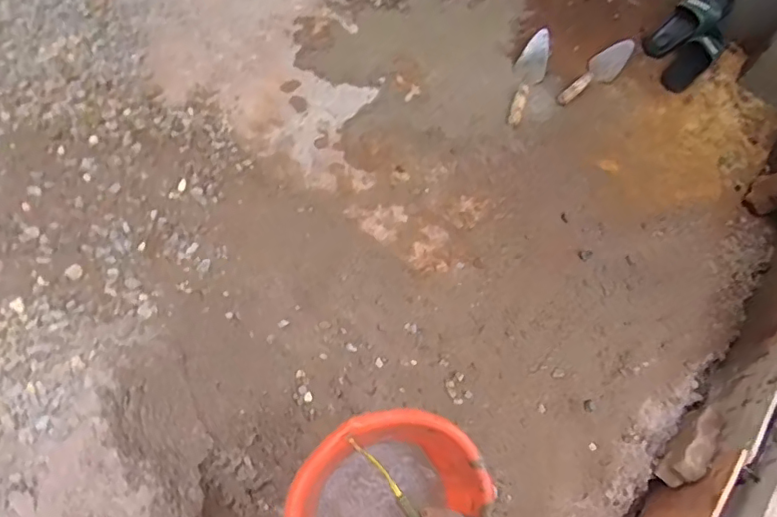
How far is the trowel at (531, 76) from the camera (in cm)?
163.5
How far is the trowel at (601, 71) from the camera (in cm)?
165.9
